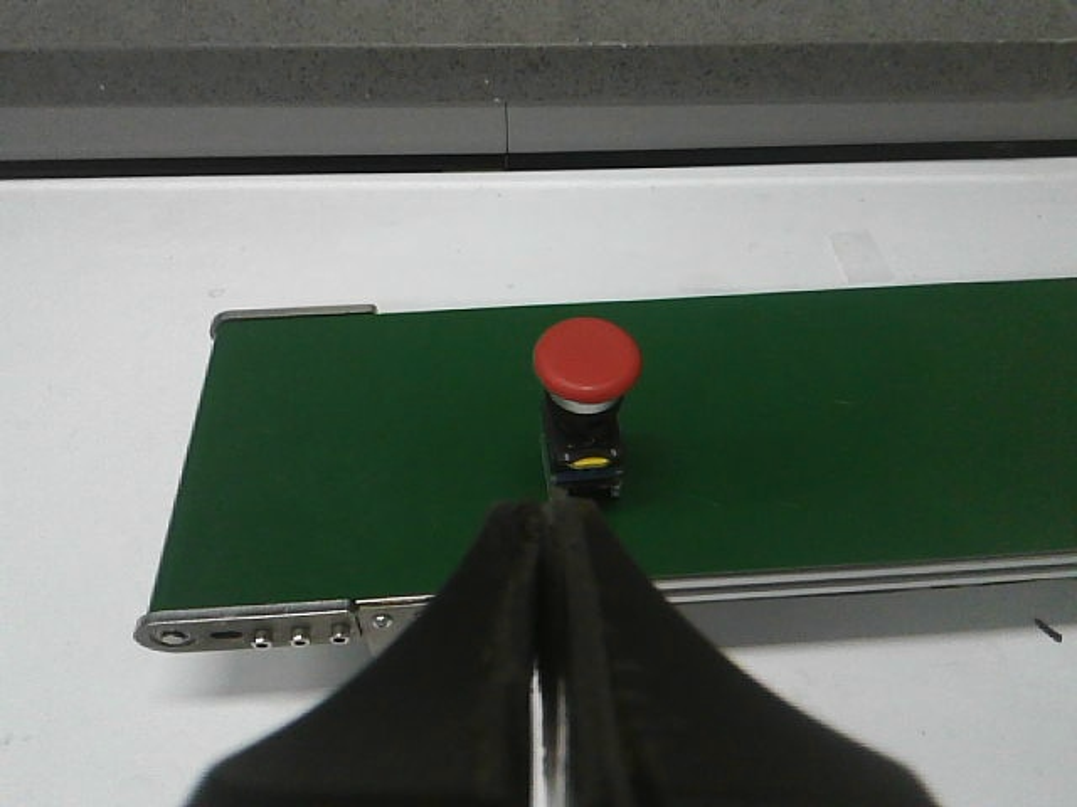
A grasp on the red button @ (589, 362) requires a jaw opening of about 3.7 centimetres.
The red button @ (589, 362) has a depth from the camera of 28.1 centimetres.
